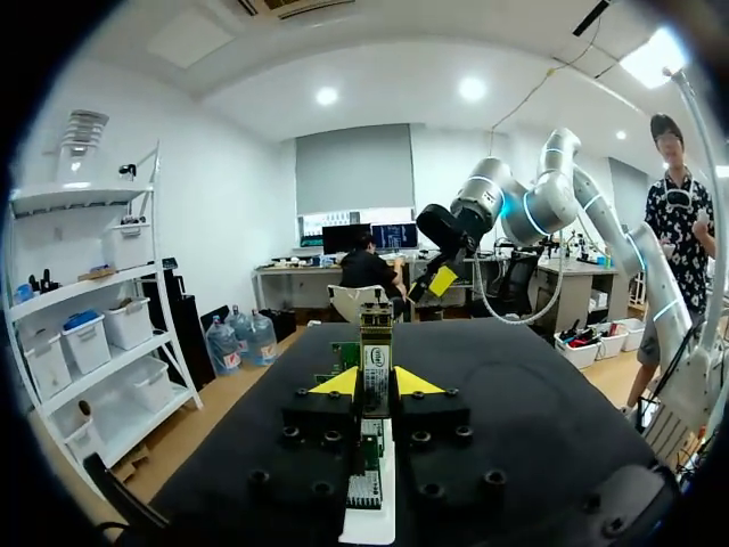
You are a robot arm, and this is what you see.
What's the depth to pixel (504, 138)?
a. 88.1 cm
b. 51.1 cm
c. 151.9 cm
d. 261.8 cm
d.
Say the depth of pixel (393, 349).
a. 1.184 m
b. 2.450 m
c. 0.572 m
c.
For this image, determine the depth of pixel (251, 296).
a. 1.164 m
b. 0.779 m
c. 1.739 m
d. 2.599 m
d.
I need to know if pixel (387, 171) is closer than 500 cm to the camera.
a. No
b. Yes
b.
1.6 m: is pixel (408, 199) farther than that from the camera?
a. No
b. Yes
b.
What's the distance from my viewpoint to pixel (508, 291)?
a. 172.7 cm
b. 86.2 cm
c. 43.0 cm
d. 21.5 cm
a.
